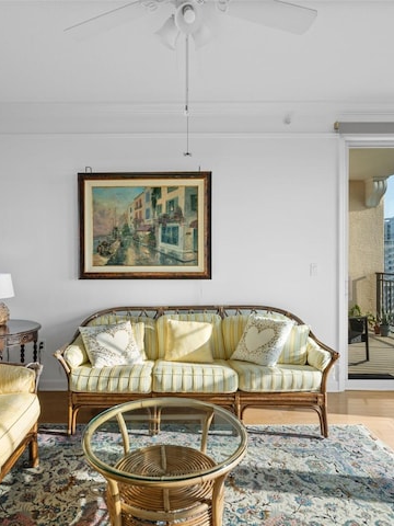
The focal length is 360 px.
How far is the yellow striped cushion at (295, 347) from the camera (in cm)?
312.3
